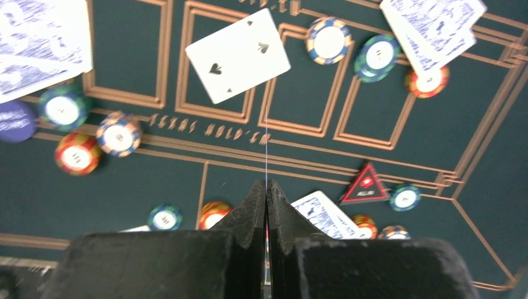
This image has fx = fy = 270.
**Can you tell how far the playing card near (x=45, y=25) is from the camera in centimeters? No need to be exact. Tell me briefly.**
I'd estimate 25 cm.

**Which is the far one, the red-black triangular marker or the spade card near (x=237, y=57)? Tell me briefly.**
My answer is the red-black triangular marker.

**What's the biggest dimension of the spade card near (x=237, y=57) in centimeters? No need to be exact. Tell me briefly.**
Approximately 9 cm.

